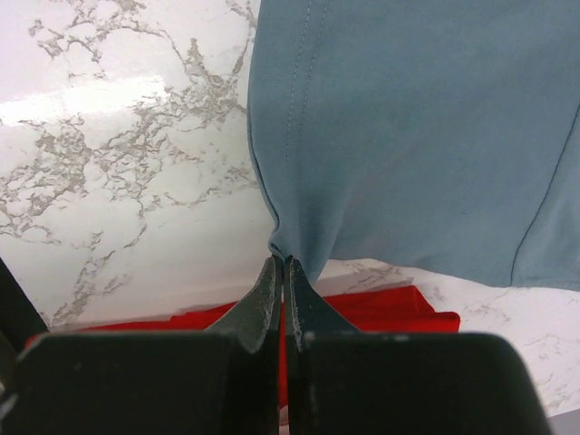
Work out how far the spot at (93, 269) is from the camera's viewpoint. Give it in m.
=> About 0.181 metres.
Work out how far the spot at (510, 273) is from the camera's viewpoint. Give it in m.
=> About 0.233 metres.
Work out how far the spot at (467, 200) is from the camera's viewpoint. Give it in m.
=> About 0.197 metres.
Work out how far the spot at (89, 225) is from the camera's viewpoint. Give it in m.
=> About 0.169 metres.
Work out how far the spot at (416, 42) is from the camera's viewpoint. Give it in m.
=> About 0.153 metres.
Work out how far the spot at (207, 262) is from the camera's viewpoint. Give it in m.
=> About 0.191 metres.
